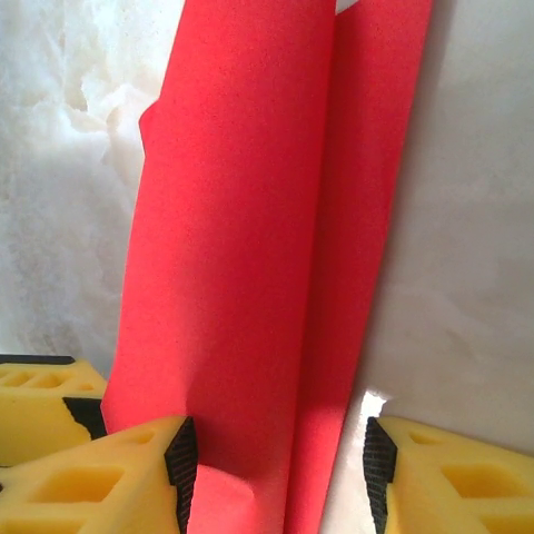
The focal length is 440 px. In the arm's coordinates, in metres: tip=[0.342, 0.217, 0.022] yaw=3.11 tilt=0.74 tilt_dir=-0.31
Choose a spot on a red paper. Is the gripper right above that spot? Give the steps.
Red paper: pixel (247, 257)
Spot straight below the gripper: (283, 437)
Error right in the picture ≈ 0.000 m
Error up in the picture ≈ 0.041 m
Picture right, in the arm's axes = (cos(yaw), sin(yaw)) = (cos(3.11), sin(3.11)) = (-1.000, 0.032)
Picture up, in the arm's axes = (-sin(yaw), cos(yaw)) = (-0.032, -1.000)
Move = error right × picture right + error up × picture up = 0.000 × (-1.000, 0.032) + 0.041 × (-0.032, -1.000) = (-0.001, -0.041) m
New position = tip + move = (0.342, 0.217) + (-0.001, -0.041) = (0.341, 0.176) m
Length of the move = √((-0.001)² + (-0.041)²) = 0.041 m
Lined up (within 0.02 m)? 0.041 ≥ 0.02, so no
